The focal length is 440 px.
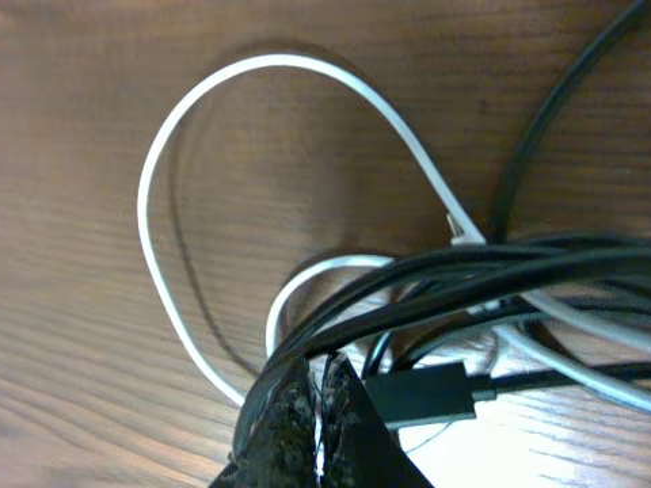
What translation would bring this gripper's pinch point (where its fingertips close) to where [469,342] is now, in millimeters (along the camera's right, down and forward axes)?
(48, -5, 40)

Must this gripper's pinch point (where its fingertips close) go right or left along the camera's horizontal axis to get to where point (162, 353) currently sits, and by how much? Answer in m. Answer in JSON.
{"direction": "left", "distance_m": 0.060}

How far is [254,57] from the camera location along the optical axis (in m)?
0.145

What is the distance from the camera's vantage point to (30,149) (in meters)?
0.178

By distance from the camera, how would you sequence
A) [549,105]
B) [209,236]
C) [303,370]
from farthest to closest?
[209,236] → [549,105] → [303,370]

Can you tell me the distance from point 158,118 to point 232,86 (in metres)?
0.032

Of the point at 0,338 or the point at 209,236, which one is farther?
the point at 0,338

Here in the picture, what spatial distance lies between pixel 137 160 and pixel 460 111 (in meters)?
0.115

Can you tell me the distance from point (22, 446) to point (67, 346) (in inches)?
2.41

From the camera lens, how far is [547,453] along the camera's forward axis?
132mm

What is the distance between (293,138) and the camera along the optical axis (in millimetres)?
145

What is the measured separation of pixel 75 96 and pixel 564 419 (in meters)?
0.204

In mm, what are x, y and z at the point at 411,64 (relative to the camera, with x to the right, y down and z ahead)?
(26, -53, 132)

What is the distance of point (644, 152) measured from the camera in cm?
11.7

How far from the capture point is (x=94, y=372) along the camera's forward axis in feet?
0.591

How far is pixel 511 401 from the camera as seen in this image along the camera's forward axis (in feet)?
0.438

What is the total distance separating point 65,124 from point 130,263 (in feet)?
0.205

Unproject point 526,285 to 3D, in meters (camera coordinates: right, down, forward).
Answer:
(0.051, 0.011, 0.114)

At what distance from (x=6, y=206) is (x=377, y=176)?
16.3cm

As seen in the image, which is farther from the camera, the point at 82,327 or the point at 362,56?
the point at 82,327

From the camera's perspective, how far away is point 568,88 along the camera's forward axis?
4.71 inches

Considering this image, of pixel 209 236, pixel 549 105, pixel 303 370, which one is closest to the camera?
pixel 303 370

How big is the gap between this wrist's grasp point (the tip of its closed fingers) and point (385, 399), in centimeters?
3.5

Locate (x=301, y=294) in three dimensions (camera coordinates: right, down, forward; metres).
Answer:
(-0.008, 0.017, 0.149)

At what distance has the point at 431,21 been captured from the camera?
12.9 cm

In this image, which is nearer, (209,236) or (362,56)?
(362,56)

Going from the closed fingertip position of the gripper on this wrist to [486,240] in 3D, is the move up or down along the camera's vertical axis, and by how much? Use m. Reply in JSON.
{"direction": "up", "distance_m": 0.035}
